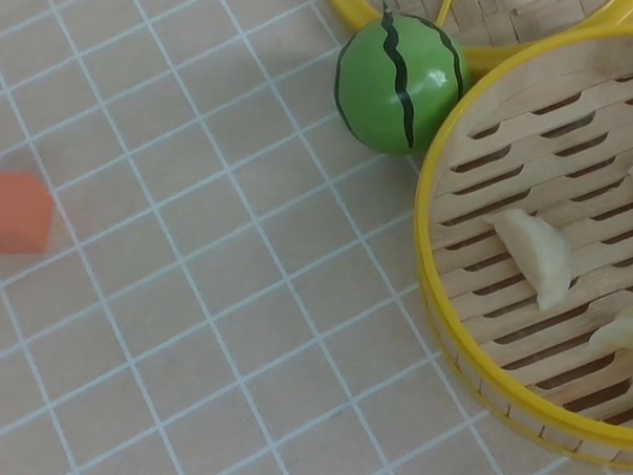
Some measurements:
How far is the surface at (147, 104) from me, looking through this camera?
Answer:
23.2 in or so.
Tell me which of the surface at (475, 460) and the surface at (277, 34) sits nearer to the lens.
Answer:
Closer: the surface at (475, 460)
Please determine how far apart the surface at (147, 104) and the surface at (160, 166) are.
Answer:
About 1.8 in, straight-line.
